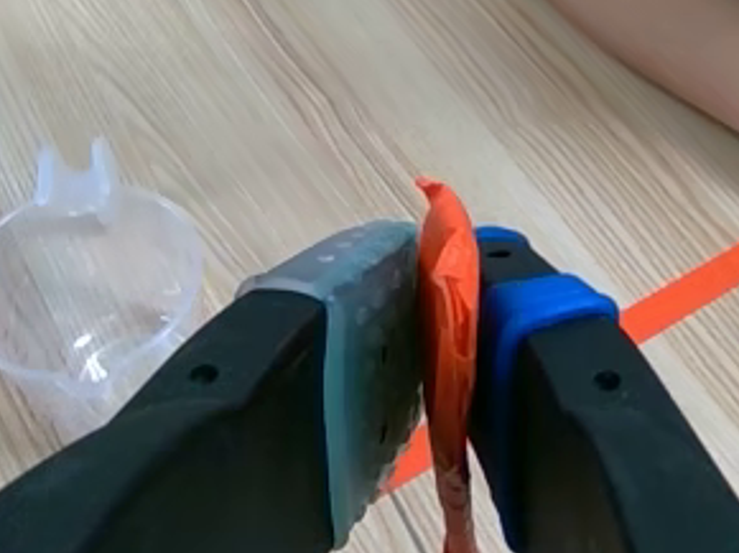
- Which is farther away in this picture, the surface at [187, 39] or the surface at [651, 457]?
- the surface at [187, 39]
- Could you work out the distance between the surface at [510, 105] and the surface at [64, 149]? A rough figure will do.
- Approximately 25 cm.
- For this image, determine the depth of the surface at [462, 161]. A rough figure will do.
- 56 cm, roughly.
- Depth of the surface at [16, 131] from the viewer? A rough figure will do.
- Close to 58 cm.
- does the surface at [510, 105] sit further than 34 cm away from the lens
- Yes
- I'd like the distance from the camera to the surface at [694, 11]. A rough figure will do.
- Roughly 52 cm.
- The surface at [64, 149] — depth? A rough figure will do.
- That's 57 cm.
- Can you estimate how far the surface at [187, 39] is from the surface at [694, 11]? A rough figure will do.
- Roughly 30 cm.
